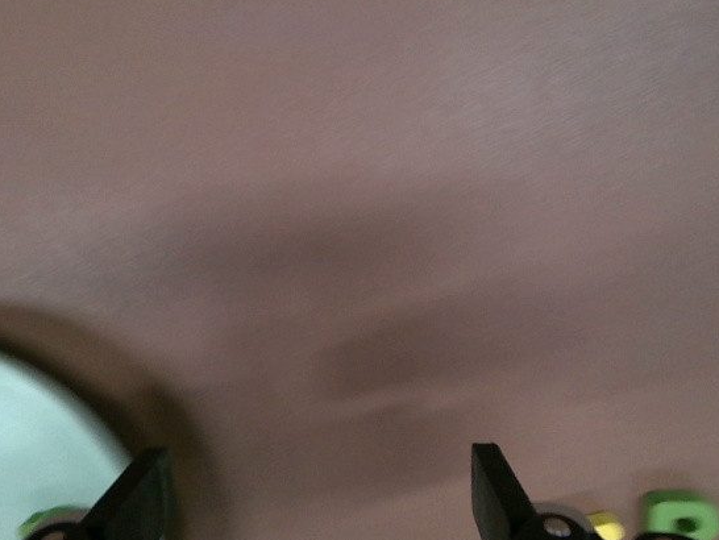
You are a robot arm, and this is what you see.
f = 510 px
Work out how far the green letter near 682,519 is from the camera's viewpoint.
about 200 mm

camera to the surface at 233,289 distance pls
about 199 mm

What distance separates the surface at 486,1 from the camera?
about 174 mm

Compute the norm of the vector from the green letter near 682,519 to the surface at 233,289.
about 198 mm

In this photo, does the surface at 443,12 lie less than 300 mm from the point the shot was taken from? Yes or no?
yes

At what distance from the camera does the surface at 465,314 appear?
about 195 mm

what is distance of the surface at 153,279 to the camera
about 201 mm

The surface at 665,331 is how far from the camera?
about 190 mm

